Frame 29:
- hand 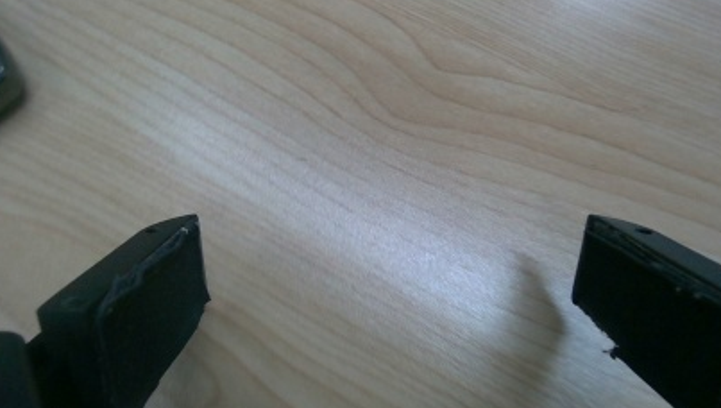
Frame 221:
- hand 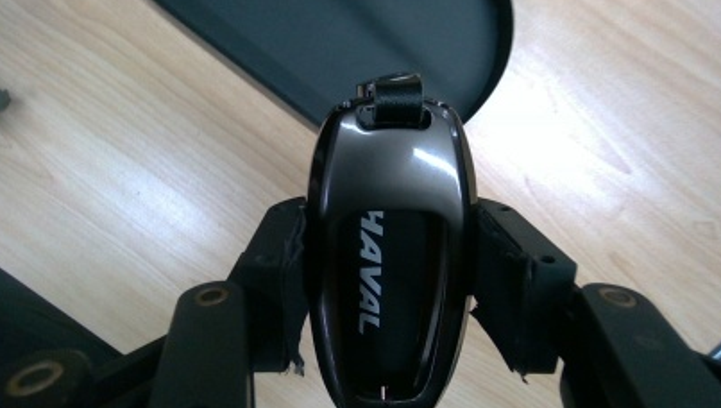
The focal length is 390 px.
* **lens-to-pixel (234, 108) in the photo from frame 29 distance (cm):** 12.8
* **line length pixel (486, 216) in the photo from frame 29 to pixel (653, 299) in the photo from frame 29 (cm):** 5.2
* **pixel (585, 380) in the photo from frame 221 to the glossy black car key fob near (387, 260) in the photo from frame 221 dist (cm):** 4.4
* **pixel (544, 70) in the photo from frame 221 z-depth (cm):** 27.6
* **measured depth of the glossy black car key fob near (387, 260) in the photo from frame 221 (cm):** 9.0
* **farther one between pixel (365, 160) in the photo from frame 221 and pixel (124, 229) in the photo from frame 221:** pixel (124, 229) in the photo from frame 221
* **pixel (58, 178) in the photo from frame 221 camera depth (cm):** 30.8
